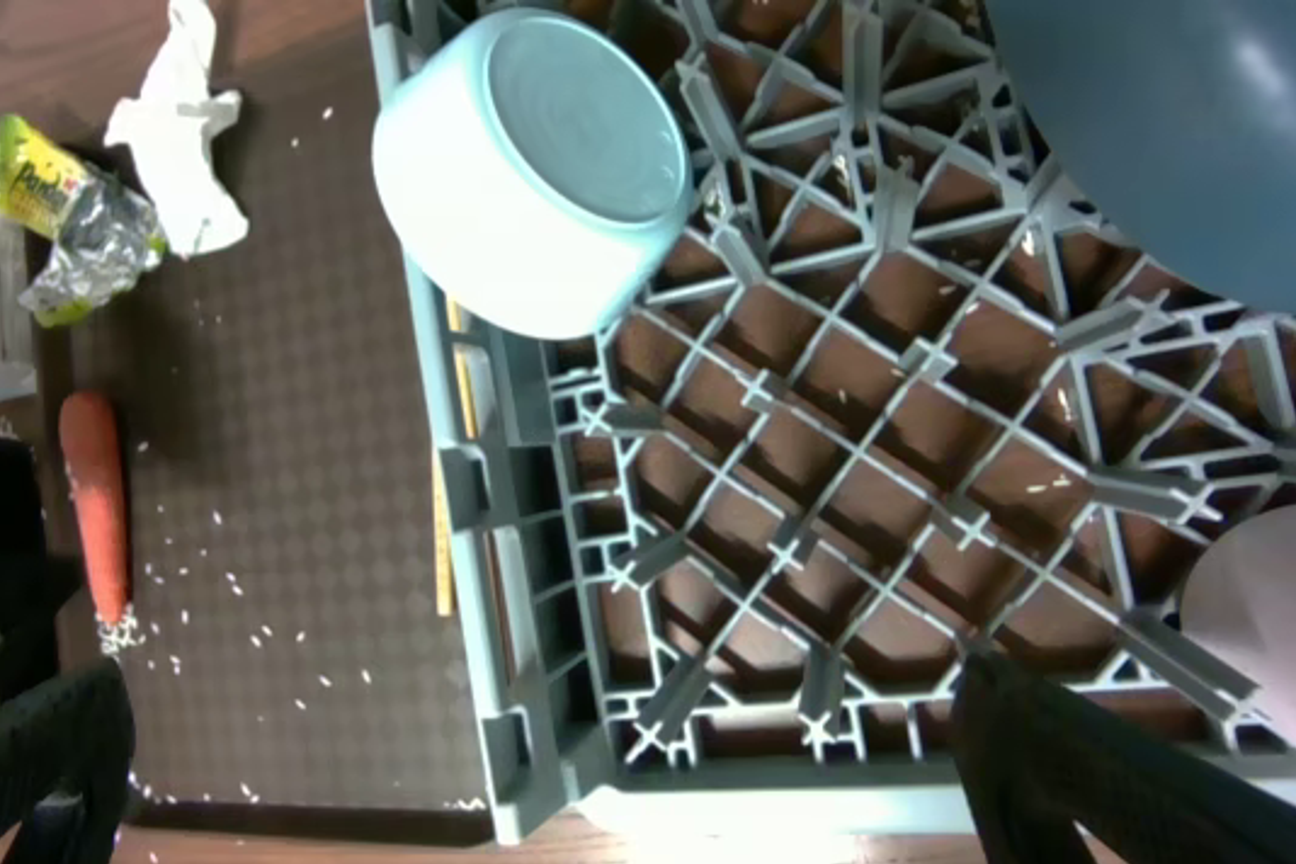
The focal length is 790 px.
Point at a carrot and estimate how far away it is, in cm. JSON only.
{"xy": [91, 447], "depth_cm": 44.8}
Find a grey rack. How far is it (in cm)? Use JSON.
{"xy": [593, 736], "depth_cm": 33.2}
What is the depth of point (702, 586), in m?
0.34
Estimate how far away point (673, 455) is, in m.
0.34
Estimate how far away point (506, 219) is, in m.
0.25
